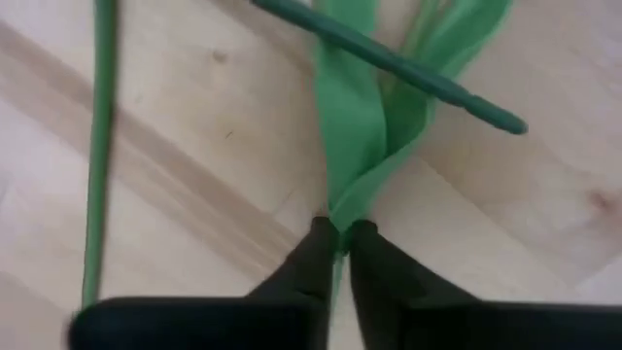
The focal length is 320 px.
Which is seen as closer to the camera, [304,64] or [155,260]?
[304,64]

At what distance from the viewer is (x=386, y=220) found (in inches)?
3.92

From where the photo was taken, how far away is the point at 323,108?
86 millimetres

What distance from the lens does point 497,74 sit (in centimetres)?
8.1

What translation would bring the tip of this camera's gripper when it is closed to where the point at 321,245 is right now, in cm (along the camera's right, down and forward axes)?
(-0.8, 0.0, -2.7)

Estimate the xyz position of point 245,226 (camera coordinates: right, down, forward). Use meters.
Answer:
(-0.022, 0.016, 0.104)

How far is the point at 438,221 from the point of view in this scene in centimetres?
9.9

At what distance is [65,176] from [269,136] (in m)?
0.070

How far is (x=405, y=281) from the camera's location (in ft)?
0.211

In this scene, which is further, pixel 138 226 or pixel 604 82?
pixel 138 226

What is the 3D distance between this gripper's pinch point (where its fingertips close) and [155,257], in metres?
0.067

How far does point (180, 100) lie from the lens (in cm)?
9.0

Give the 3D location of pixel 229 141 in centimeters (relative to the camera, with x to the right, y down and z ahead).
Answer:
(-2.5, -1.0, 9.3)

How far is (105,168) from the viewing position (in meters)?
0.099

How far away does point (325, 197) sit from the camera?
9.8 centimetres

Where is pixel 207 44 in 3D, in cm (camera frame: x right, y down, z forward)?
(-2.8, -3.5, 8.3)

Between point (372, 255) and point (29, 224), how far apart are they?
0.119m

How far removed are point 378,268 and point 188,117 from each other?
2.64 inches

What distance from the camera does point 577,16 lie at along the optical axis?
0.248ft

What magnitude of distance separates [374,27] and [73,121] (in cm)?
9.2

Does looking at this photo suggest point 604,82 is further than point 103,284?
No

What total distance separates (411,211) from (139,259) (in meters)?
0.096

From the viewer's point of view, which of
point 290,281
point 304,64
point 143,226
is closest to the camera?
point 290,281

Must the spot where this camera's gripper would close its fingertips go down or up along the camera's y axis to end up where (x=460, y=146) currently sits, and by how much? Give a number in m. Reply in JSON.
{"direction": "up", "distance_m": 0.027}

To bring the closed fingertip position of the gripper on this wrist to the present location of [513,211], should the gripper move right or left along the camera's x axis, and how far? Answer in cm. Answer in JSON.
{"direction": "right", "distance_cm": 5.1}

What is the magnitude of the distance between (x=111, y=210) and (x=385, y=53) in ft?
0.327

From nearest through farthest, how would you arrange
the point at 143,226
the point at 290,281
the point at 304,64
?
the point at 290,281 → the point at 304,64 → the point at 143,226
